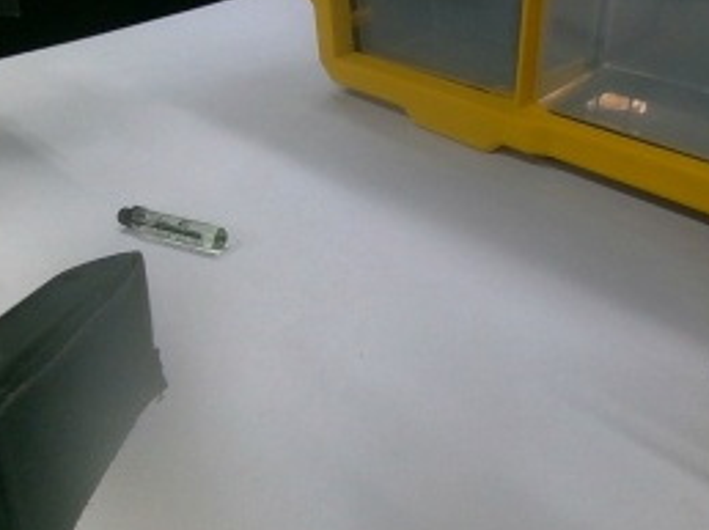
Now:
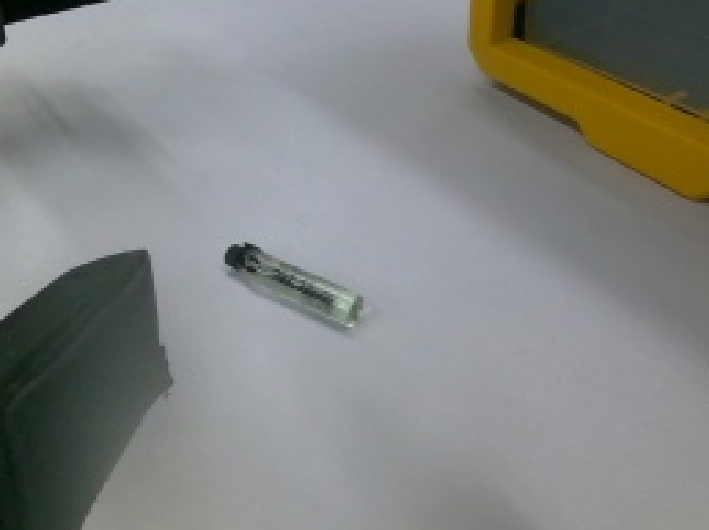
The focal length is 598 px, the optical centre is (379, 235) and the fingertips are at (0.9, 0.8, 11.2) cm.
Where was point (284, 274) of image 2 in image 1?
[162, 222]
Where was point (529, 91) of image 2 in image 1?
[368, 90]
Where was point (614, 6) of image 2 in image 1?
[431, 26]
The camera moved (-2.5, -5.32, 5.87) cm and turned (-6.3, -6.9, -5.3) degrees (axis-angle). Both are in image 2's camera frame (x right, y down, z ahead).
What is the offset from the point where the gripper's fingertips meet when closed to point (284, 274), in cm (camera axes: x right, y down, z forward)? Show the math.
In image 1: (162, 222)
Lens distortion: small
Without the rotation = (162, 222) rotated by (6.3, 6.9, 5.3) degrees = (244, 141)
Parallax in y = 141 - 274 = -133 px
Pixels from centre = 141 - 235 = -94 px
Depth = (focal length * move down - pixels from centre * move ahead) / parallax = (598 * (-5.32) - (-94) * 5.87) / (-133) = (-3181.36 - (-551.78)) / (-133) = -2629.58 / (-133) = 19.8 cm
Right of the camera = (x - centre x) * depth / focal length = (284 - 379) * 19.8 / 598 = -3.1 cm
Down from the camera = (y - centre y) * depth / focal length = (274 - 235) * 19.8 / 598 = 1.3 cm
Offset = (right, down, depth) - fingertips = (-3.1, 1.3, 19.8) - (0.9, 0.8, 11.2) = (-4.0, 0.5, 8.6) cm
Between the fingers? no
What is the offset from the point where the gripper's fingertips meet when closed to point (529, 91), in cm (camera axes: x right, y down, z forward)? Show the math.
In image 1: (368, 90)
Lens distortion: small
Without the rotation = (368, 90) rotated by (6.3, 6.9, 5.3) degrees = (458, 20)
Parallax in x = 458 - 529 = -71 px
Pixels from centre = 458 - 379 = 79 px
Depth = (focal length * move right - pixels from centre * move ahead) / parallax = (598 * (-2.5) - 79 * 5.87) / (-71) = (-1495 - 463.73) / (-71) = -1958.73 / (-71) = 27.6 cm
Right of the camera = (x - centre x) * depth / focal length = (529 - 379) * 27.6 / 598 = 6.9 cm
Down from the camera = (y - centre y) * depth / focal length = (91 - 235) * 27.6 / 598 = -6.6 cm
Offset = (right, down, depth) - fingertips = (6.9, -6.6, 27.6) - (0.9, 0.8, 11.2) = (6.0, -7.4, 16.4) cm
Between the fingers? no
